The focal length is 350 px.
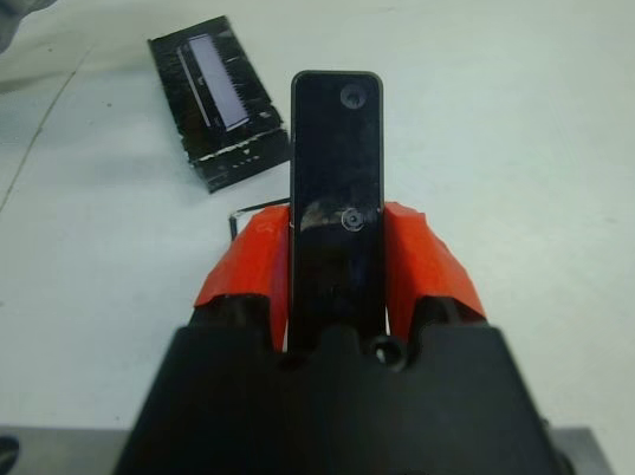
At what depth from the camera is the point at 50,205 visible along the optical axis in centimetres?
22.0

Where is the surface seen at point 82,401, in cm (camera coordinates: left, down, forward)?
(10.8, 7.5, 16.4)

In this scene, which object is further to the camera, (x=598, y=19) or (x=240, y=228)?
(x=598, y=19)

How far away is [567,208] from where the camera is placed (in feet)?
0.57

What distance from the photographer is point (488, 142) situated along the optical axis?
0.648 ft

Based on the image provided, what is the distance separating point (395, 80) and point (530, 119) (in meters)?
0.09

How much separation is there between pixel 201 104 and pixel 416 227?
158 mm

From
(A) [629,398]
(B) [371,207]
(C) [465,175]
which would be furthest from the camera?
(C) [465,175]

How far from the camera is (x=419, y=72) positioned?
0.753ft

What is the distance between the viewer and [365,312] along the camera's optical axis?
0.351 ft

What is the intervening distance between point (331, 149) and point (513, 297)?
0.365ft

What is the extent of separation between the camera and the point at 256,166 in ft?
0.67

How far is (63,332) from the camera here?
18.1cm

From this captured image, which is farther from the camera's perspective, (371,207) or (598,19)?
(598,19)

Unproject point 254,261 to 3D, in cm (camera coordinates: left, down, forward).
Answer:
(1.5, 0.6, 8.4)

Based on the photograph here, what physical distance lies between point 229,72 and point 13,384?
0.20 metres

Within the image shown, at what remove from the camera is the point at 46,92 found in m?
0.27

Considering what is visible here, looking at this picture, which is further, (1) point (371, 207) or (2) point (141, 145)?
(2) point (141, 145)

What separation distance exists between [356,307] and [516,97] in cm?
18.3

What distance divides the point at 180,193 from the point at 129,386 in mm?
105

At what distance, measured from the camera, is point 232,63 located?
0.708ft

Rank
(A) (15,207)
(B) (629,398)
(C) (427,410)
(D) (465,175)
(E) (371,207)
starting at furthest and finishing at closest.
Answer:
(A) (15,207) > (D) (465,175) > (B) (629,398) > (E) (371,207) > (C) (427,410)

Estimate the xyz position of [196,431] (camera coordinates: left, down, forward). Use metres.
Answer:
(0.016, 0.025, 0.046)
